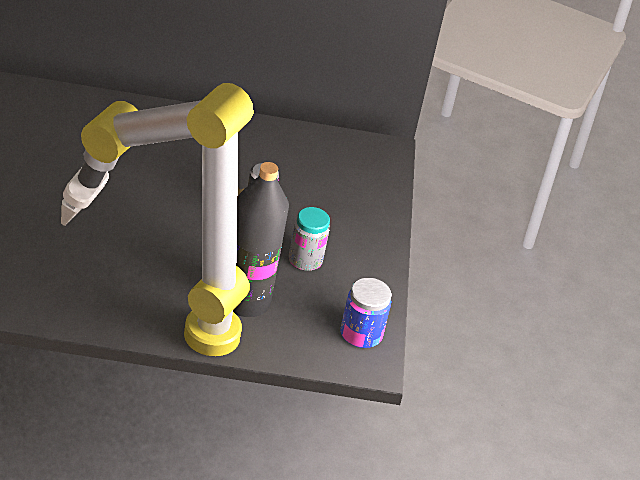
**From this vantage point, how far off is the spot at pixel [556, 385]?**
I'd estimate 4.40 meters.

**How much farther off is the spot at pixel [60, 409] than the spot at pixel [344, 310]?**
Depth difference is 0.88 meters.

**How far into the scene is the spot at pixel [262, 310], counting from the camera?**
It's 3.26 meters away.

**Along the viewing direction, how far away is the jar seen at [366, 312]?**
3.18 meters.

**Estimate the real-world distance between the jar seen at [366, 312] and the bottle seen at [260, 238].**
I'd say 0.23 meters.

